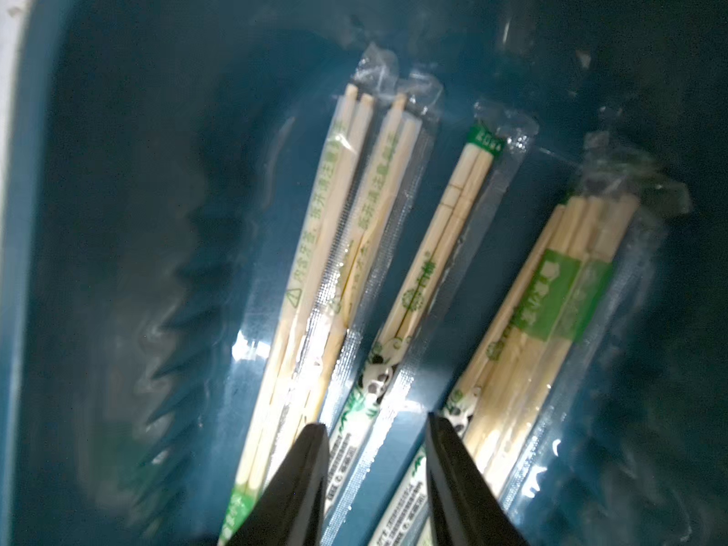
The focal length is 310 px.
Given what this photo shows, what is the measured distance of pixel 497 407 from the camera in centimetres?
11.1

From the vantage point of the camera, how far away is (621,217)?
0.317 ft

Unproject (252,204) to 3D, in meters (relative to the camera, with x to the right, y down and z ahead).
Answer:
(-0.038, -0.022, 0.105)

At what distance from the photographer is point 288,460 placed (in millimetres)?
79

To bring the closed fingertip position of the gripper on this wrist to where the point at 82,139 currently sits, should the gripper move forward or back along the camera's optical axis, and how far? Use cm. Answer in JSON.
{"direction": "back", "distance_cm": 4.0}

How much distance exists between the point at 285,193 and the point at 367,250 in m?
0.03

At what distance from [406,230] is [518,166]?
0.132 feet

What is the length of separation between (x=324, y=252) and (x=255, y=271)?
0.03 meters

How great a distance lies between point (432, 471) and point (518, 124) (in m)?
0.10

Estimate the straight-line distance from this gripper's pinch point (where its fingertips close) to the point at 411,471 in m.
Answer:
0.04

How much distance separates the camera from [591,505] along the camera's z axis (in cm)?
10.4

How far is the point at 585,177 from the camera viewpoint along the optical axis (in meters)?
0.10

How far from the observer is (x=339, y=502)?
5.04 inches

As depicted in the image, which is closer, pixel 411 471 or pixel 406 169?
pixel 406 169

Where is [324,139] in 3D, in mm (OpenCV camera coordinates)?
(-13, -41, 99)

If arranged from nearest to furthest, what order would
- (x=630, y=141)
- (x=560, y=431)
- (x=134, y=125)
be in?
(x=134, y=125) → (x=630, y=141) → (x=560, y=431)

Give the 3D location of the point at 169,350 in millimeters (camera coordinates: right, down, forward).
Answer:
(-60, 22, 96)

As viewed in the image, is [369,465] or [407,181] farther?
[369,465]

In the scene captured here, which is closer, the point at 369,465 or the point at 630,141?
the point at 630,141

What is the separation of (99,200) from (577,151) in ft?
0.42

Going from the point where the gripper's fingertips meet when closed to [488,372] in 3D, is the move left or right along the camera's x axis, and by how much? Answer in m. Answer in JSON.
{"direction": "right", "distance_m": 0.043}

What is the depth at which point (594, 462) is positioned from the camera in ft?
0.35

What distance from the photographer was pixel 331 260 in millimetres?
107

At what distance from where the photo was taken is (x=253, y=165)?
99 millimetres

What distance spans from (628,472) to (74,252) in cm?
16.0

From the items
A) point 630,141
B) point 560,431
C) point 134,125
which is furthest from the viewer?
point 560,431

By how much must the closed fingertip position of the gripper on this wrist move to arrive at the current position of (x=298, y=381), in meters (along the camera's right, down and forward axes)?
(-0.027, -0.012, 0.019)
